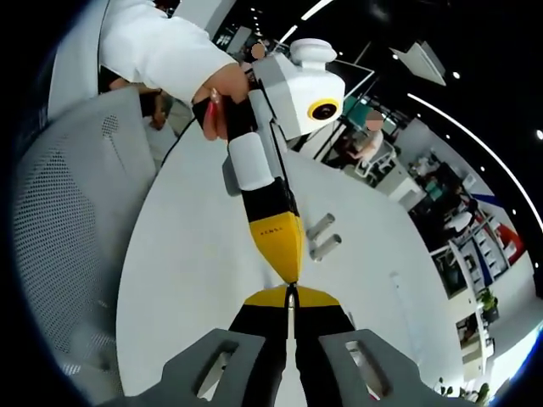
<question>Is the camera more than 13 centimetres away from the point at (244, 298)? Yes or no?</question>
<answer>Yes</answer>
